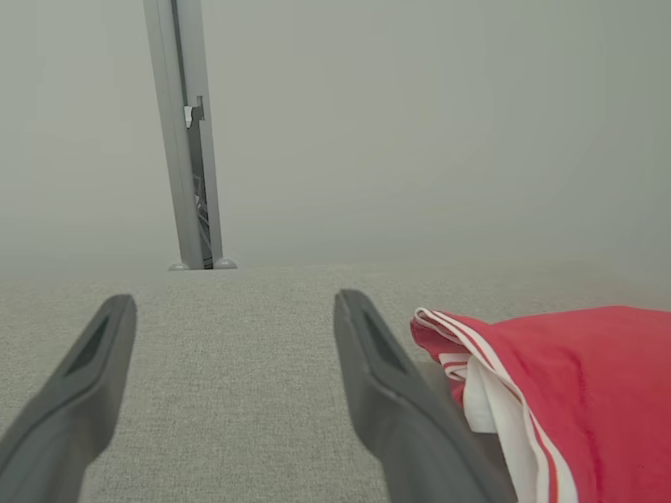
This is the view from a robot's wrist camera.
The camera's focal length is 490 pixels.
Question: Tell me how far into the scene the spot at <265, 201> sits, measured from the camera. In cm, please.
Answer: The depth is 75.4 cm.

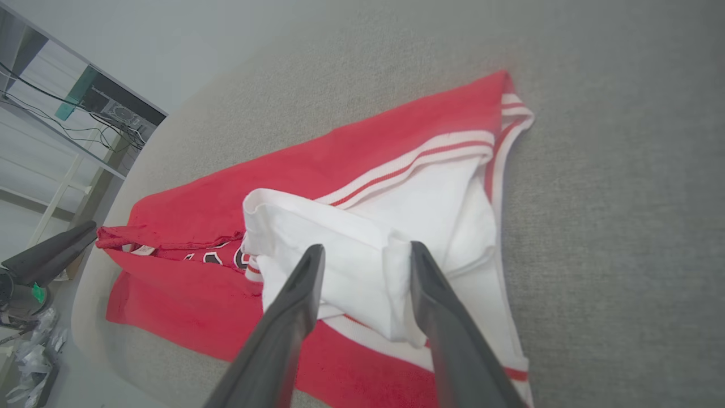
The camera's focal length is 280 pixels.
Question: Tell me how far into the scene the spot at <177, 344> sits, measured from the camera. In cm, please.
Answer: The depth is 23.0 cm.

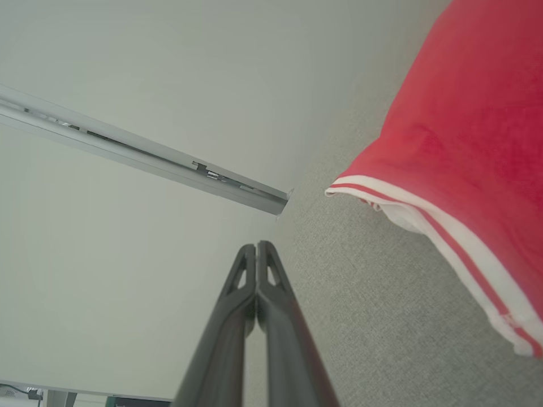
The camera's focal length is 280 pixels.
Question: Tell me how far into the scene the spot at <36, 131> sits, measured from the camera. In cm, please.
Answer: The depth is 56.3 cm.

